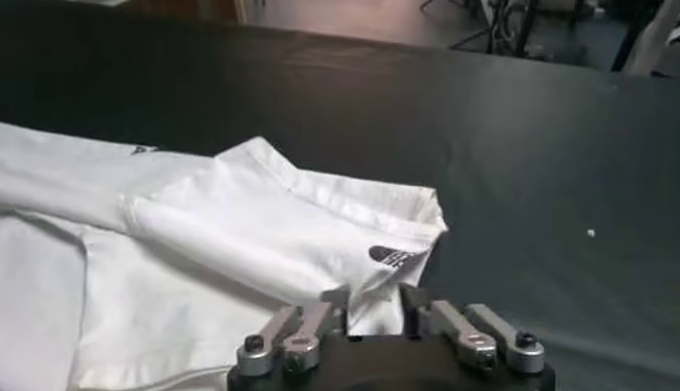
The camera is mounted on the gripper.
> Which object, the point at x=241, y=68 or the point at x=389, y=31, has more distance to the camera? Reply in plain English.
That would be the point at x=389, y=31.
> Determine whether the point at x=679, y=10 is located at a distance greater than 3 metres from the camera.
Nope.
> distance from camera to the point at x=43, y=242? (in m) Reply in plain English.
It's roughly 0.290 metres from the lens.
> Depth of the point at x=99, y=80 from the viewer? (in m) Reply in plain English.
Maybe 0.501 metres.
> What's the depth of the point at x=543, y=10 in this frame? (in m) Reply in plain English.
It's 3.079 metres away.
